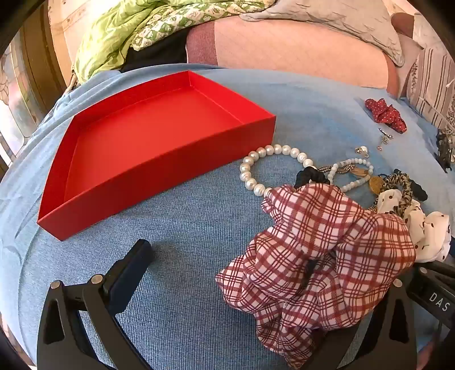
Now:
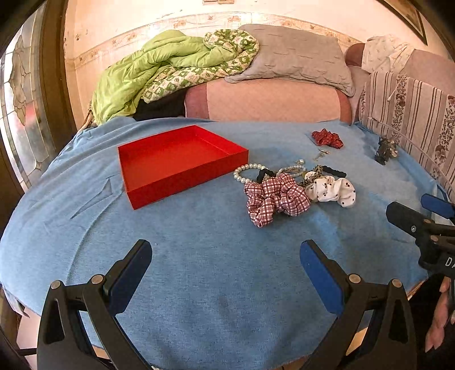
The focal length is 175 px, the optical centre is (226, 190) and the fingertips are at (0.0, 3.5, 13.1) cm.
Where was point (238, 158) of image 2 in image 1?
[257, 131]
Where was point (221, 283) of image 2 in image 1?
out of view
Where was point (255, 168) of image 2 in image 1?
[286, 155]
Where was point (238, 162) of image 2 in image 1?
[255, 141]
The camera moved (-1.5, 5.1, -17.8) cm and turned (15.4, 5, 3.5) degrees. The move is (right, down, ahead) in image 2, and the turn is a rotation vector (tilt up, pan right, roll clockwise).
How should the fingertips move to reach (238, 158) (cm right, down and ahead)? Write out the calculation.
Same point in image 1: (257, 131)
Lens distortion: small
Without the rotation = (257, 131) rotated by (-15.4, -5, -3.5) degrees = (238, 179)
Disparity in y = 179 - 158 = 21 px
Pixels from centre = 179 - 190 = -11 px
Depth = (focal length * move down - pixels from centre * move ahead) / disparity = (175 * 5.1 - (-11) * (-17.8)) / 21 = (892.5 - 195.8) / 21 = 696.7 / 21 = 33.2 cm
Right of the camera = (x - centre x) * depth / focal length = (238 - 226) * 33.2 / 175 = 2.3 cm
Down from the camera = (y - centre y) * depth / focal length = (158 - 190) * 33.2 / 175 = -6.1 cm
From the fingertips = (right, down, depth) - fingertips = (2.3, -6.1, 33.2) - (0.0, 3.5, 13.1) = (2.3, -9.6, 20.1) cm
Between the fingers? no
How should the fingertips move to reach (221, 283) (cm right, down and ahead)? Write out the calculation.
Same point in image 1: out of view, so can't triangulate
Depth by eye: about 16.1 cm
Right of the camera: about -0.5 cm
Down from the camera: about 9.5 cm
From the fingertips = (right, down, depth) - fingertips = (-0.5, 9.5, 16.1) - (0.0, 3.5, 13.1) = (-0.5, 6.0, 3.0) cm
Between the fingers? no
